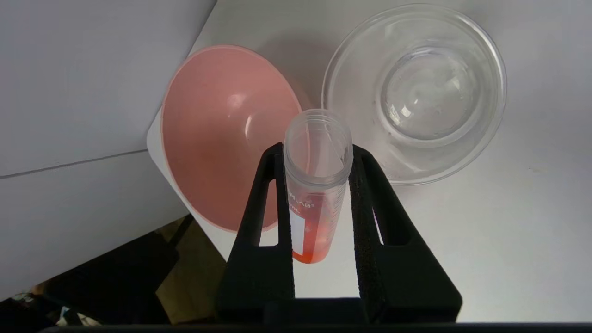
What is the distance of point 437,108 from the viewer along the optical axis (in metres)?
0.225

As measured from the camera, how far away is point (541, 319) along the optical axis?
0.223 m

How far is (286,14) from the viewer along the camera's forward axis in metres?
0.271

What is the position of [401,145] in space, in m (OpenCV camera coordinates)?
(0.089, -0.016, 0.245)

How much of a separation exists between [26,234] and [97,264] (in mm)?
560

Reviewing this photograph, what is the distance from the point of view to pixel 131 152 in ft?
1.354

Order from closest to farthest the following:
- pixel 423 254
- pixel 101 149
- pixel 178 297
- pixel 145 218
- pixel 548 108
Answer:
pixel 423 254
pixel 548 108
pixel 101 149
pixel 145 218
pixel 178 297

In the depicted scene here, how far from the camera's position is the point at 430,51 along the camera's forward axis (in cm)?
22.0

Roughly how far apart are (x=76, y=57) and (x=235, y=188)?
17.4 cm

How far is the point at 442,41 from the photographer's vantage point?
8.50 inches

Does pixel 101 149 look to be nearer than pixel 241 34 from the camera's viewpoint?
No

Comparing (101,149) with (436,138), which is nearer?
(436,138)

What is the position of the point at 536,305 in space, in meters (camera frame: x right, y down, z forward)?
(0.184, 0.107, 0.223)

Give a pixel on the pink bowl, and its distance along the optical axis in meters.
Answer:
[217,120], 0.296 meters

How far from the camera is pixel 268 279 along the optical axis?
72 mm

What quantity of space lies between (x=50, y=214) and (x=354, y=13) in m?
0.444

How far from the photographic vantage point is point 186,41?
0.319 metres

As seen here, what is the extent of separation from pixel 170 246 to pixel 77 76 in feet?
3.149

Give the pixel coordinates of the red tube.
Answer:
[315, 194]

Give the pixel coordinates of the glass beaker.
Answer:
[456,60]
